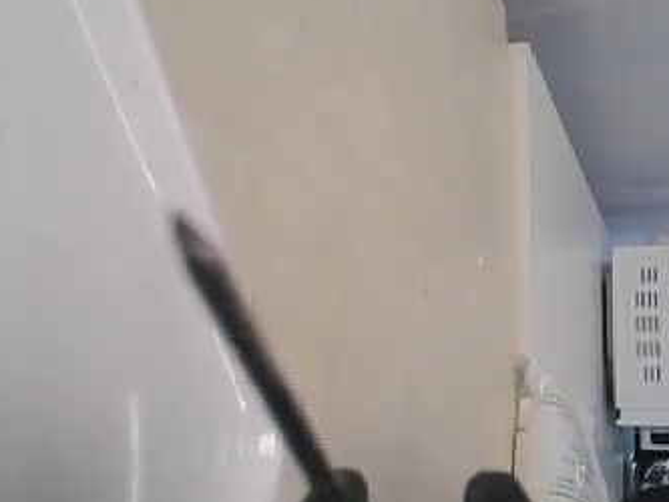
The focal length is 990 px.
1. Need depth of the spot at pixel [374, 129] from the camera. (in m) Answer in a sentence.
From the viewpoint of this photo, the spot at pixel [374, 129] is 0.500 m away.
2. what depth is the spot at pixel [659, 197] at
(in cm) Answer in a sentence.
The camera sees the spot at pixel [659, 197] at a depth of 159.5 cm.
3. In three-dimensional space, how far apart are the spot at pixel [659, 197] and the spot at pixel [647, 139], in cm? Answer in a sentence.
Taking depth into account, the spot at pixel [659, 197] and the spot at pixel [647, 139] are 26.8 cm apart.
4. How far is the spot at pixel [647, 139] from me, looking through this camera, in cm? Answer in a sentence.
Measured from the camera, the spot at pixel [647, 139] is 135.5 cm away.
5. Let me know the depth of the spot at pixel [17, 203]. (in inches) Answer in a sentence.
From the lens, the spot at pixel [17, 203] is about 9.0 in away.
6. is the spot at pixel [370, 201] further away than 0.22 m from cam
yep
